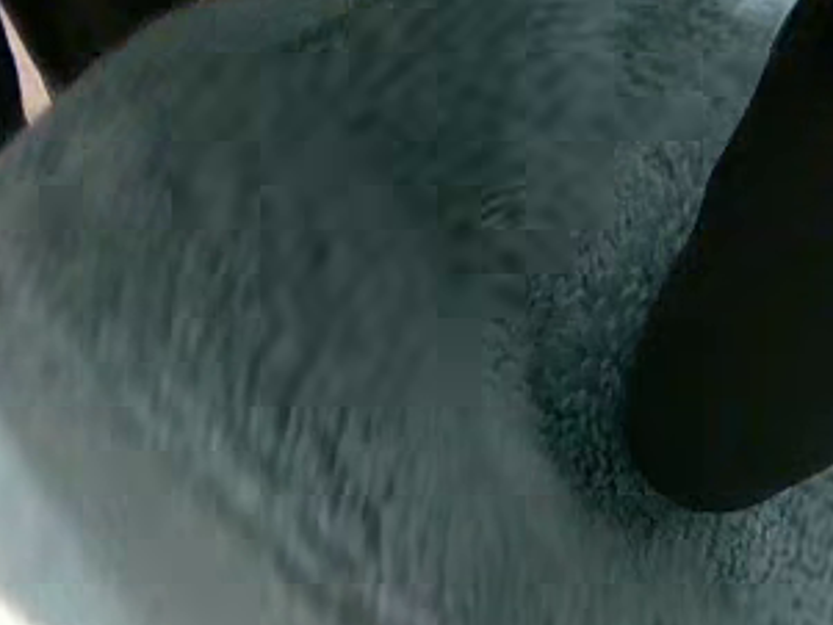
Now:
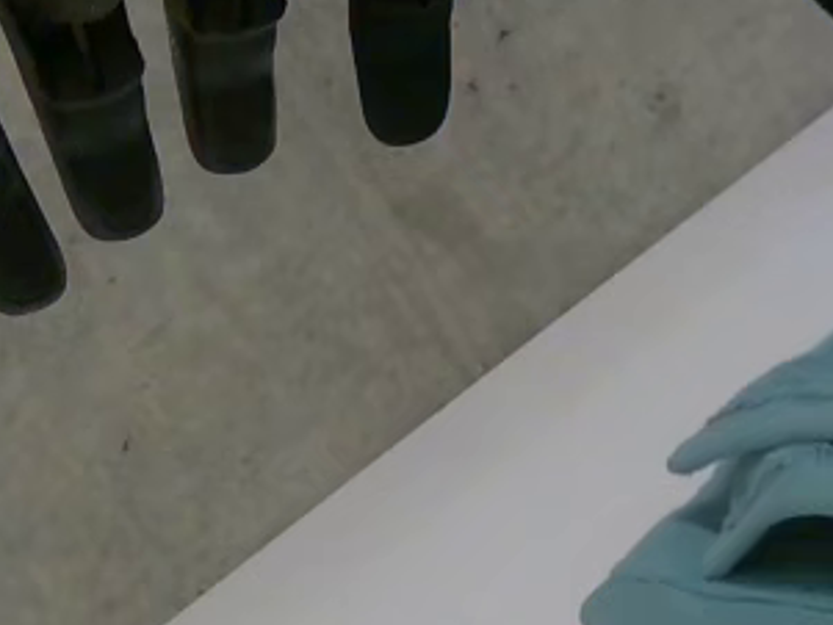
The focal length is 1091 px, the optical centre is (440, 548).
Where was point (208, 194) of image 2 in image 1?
out of view
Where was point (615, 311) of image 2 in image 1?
out of view
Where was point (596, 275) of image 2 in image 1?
out of view
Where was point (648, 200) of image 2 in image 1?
out of view
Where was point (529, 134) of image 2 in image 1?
out of view
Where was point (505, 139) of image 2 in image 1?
out of view
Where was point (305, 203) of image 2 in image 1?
out of view
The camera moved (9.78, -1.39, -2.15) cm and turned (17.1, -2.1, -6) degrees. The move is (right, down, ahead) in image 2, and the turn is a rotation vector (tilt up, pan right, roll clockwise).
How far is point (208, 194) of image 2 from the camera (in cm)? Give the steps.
Same point in image 1: out of view, so can't triangulate
Estimated depth ~ 63.6 cm
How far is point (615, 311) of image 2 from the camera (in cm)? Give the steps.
Same point in image 1: out of view, so can't triangulate
Estimated depth ~ 65.9 cm
